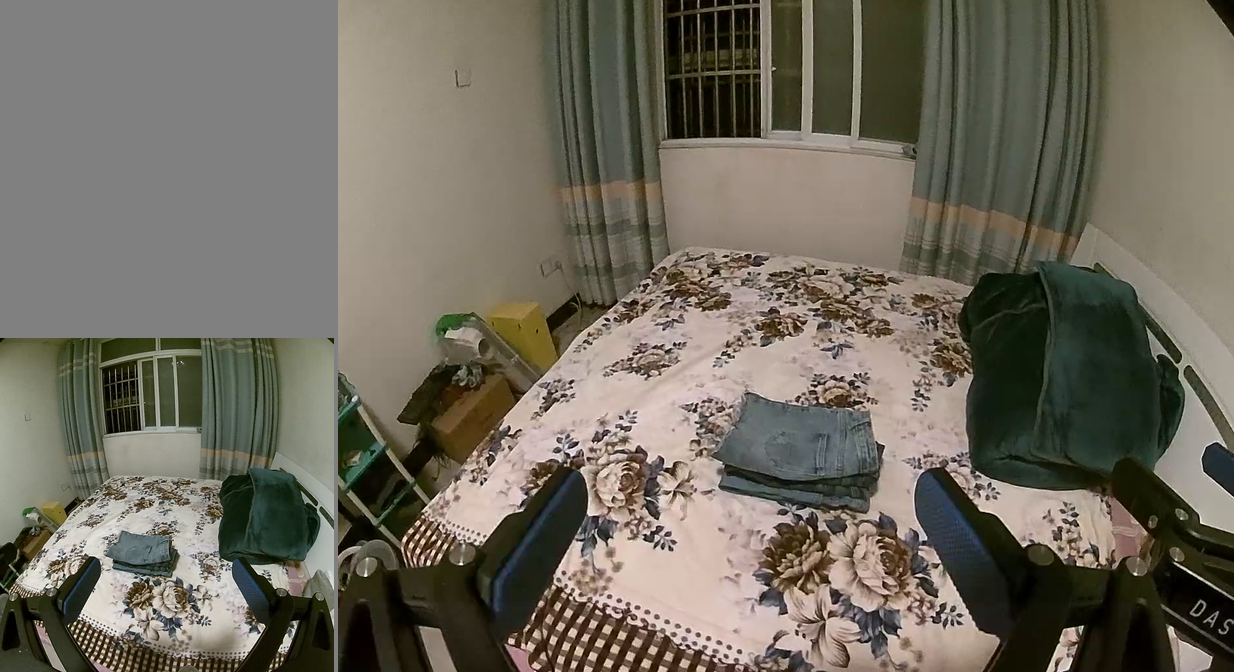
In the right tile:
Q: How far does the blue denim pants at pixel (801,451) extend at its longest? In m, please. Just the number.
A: 0.33
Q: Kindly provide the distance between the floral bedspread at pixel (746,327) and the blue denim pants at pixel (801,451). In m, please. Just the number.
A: 0.65
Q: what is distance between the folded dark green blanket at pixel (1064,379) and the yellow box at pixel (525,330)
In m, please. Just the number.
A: 2.16
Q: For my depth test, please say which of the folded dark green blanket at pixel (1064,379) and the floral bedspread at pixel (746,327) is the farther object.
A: floral bedspread
